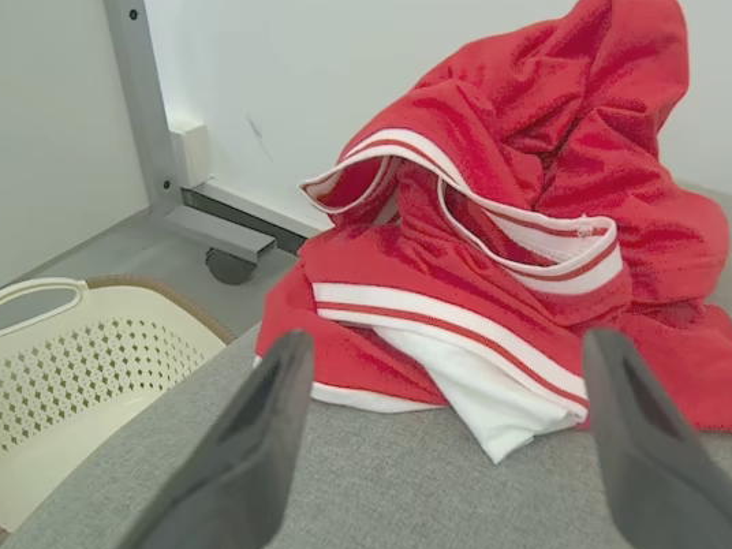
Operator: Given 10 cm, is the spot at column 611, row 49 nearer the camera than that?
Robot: No
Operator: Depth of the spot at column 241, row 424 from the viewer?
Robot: 8.9 cm
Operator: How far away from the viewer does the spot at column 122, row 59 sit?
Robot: 86.3 cm
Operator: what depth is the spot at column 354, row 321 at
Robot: 29.9 cm
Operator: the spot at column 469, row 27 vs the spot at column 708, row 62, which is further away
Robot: The spot at column 469, row 27
